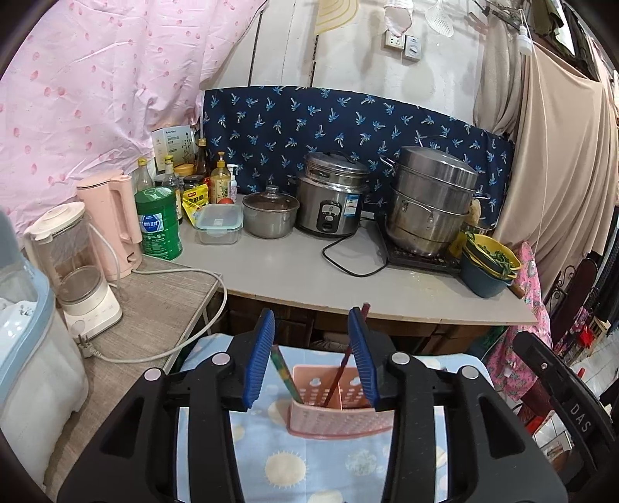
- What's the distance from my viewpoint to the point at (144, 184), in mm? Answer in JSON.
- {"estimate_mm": 658}
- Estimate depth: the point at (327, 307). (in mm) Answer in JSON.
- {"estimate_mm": 542}
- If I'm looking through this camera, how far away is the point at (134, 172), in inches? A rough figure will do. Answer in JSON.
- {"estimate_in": 24}
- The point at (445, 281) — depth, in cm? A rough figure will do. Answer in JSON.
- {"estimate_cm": 69}
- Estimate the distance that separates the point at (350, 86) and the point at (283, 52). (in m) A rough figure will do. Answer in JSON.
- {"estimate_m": 0.35}
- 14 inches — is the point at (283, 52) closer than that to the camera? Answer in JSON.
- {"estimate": false}
